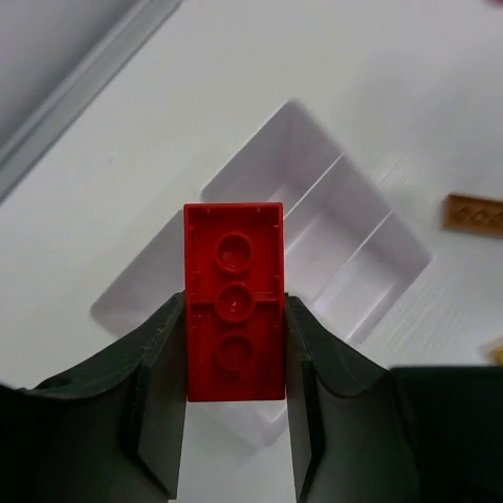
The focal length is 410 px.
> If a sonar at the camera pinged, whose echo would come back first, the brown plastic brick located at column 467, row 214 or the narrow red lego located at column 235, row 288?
The narrow red lego.
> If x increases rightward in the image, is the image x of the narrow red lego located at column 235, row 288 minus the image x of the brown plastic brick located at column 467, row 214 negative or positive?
Negative.
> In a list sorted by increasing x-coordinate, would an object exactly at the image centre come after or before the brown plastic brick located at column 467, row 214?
Before.
